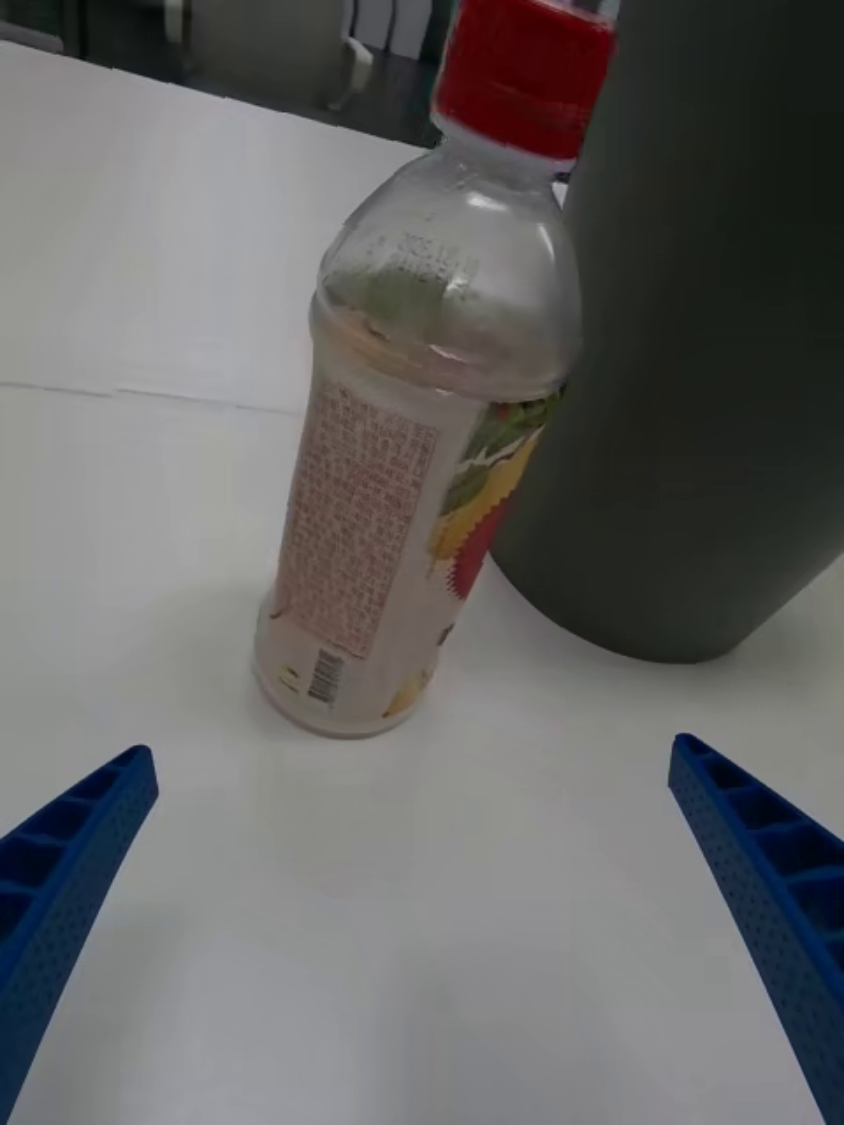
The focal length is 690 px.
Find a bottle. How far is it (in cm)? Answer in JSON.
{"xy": [414, 459], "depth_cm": 16.4}
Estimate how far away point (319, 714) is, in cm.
23.4
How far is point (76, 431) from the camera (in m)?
0.323
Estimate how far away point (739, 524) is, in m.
0.253
